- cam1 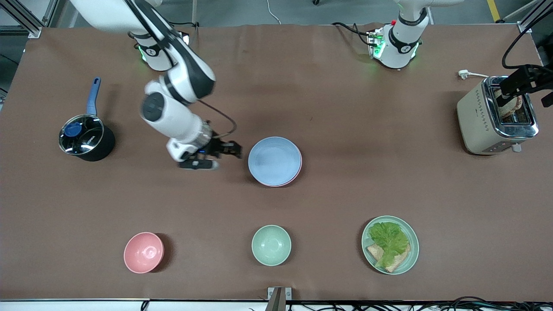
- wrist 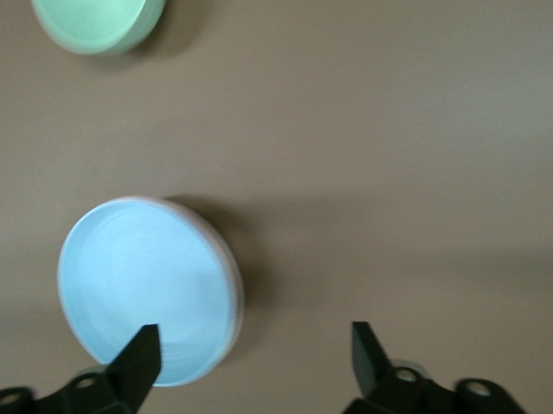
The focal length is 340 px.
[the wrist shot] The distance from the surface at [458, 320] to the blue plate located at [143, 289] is 30.4 cm.
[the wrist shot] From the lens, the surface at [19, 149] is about 40.4 cm away.
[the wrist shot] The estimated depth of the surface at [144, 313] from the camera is 34.7 cm.
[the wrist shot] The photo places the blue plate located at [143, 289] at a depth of 34.5 cm.
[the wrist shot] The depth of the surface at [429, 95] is 28.3 cm.
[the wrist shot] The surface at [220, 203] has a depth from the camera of 34.1 cm.
